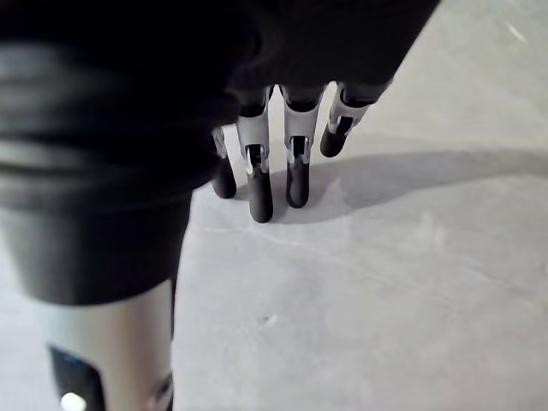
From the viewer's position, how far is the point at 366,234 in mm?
166

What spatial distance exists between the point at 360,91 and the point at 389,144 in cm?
8.9

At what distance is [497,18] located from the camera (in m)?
0.204

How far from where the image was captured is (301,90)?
9.8cm

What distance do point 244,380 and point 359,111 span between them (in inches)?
6.01

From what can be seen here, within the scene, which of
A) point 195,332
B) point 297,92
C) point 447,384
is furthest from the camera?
point 447,384

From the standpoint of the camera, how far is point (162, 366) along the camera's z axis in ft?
0.213

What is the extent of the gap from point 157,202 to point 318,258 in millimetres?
124

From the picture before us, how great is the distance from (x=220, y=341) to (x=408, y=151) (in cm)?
17.0

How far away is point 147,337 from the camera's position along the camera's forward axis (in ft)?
0.192

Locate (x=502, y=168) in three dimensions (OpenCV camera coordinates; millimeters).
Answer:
(174, -35, 189)

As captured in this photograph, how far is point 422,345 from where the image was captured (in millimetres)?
165

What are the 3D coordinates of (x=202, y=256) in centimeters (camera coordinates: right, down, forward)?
(-3.6, 2.3, 14.7)

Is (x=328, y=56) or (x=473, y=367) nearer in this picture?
(x=328, y=56)

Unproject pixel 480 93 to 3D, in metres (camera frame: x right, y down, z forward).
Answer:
(0.161, -0.091, 0.192)

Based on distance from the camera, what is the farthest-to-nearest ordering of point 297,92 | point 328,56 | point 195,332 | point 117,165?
point 195,332, point 297,92, point 328,56, point 117,165

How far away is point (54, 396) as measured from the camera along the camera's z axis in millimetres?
129

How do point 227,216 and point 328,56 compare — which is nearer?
point 328,56

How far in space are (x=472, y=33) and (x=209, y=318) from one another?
279 millimetres

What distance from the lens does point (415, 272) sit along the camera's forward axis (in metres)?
0.169

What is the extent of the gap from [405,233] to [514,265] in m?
0.090

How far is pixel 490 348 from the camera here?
17.3 cm

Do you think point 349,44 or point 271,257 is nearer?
point 349,44
